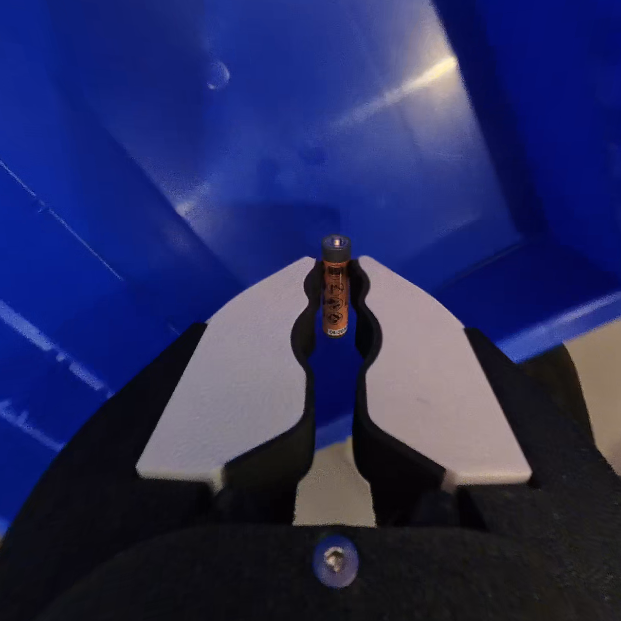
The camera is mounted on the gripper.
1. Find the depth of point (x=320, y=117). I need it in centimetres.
15.0cm or so.
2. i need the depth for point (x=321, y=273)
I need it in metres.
Approximately 0.128m.
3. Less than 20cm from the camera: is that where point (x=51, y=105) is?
yes
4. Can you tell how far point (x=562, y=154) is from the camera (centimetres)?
It's 12.9cm away.
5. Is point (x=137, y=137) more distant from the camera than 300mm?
no
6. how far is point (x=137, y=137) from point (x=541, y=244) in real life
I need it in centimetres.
My estimate is 18.0cm.
